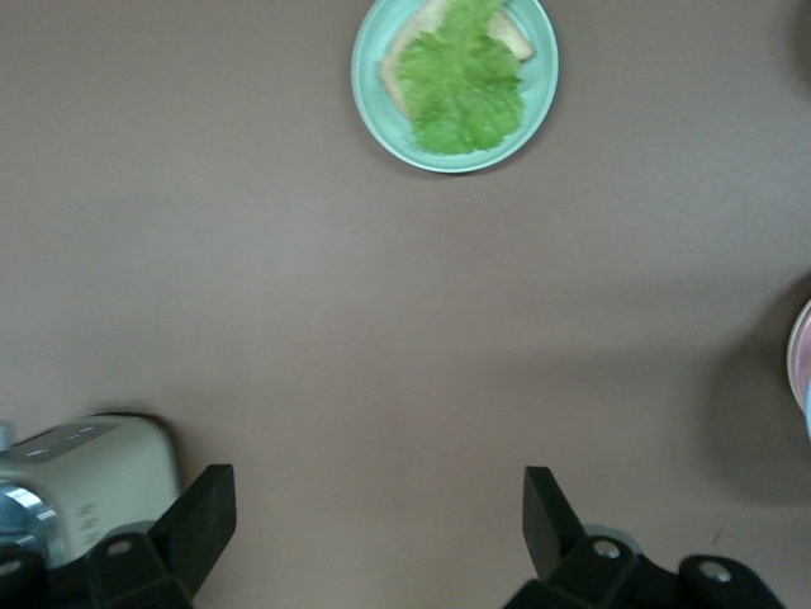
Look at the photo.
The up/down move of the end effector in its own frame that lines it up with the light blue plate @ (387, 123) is 0.223 m up.
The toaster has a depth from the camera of 0.457 m.
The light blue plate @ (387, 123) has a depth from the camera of 0.505 m.
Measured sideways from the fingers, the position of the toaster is 0.286 m left.
